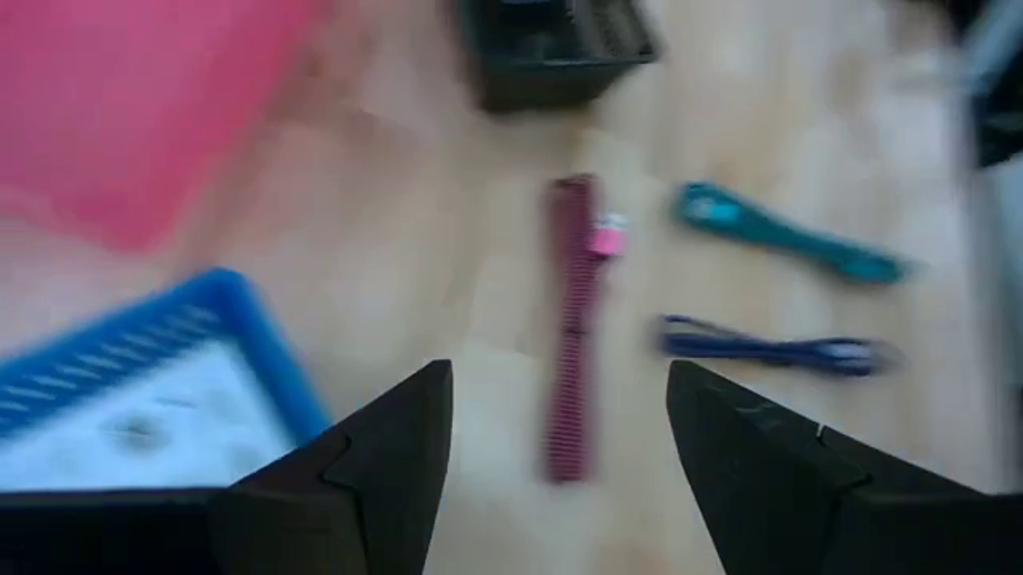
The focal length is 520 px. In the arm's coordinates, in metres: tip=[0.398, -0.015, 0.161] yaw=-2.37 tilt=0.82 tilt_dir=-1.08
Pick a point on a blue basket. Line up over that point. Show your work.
Blue basket: at (208, 310)
Spot straight below the gripper: (448, 463)
Error right in the image ~ -0.100 m
Error up in the image ~ 0.046 m
Image right, in the arm's axes = (cos(yaw), sin(yaw)) = (cos(-2.37), sin(-2.37)) = (-0.717, -0.697)
Image up, in the arm's axes = (-sin(yaw), cos(yaw)) = (0.697, -0.717)
Move = error right * image right + error up * image up = -0.100 * (-0.717, -0.697) + 0.046 * (0.697, -0.717) = (0.104, 0.037) m
New position = tip + move = (0.398, -0.015) + (0.104, 0.037) = (0.502, 0.022) m
Length of the move = sqrt(0.104**2 + 0.037**2) = 0.110 m
Already lined up (within 0.02 m)? 0.110 >= 0.02, so no
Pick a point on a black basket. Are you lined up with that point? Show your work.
Black basket: at (552, 48)
Spot straight below the gripper: (448, 463)
Error right in the image ~ 0.049 m
Error up in the image ~ 0.258 m
Image right, in the arm's axes = (cos(yaw), sin(yaw)) = (cos(-2.37), sin(-2.37)) = (-0.717, -0.697)
Image up, in the arm's axes = (-sin(yaw), cos(yaw)) = (0.697, -0.717)
Move = error right * image right + error up * image up = 0.049 * (-0.717, -0.697) + 0.258 * (0.697, -0.717) = (0.145, -0.219) m
New position = tip + move = (0.398, -0.015) + (0.145, -0.219) = (0.543, -0.234) m
Length of the move = sqrt(0.145**2 + (-0.219)**2) = 0.263 m
Lined up (within 0.02 m)? 0.263 >= 0.02, so no
